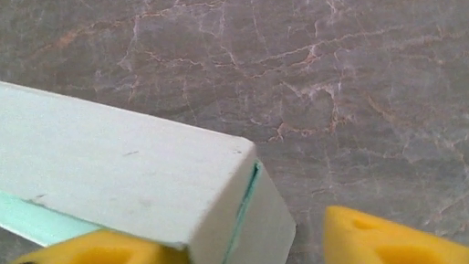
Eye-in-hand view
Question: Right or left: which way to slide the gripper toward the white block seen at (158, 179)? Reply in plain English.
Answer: Left for the white block seen at (158, 179).

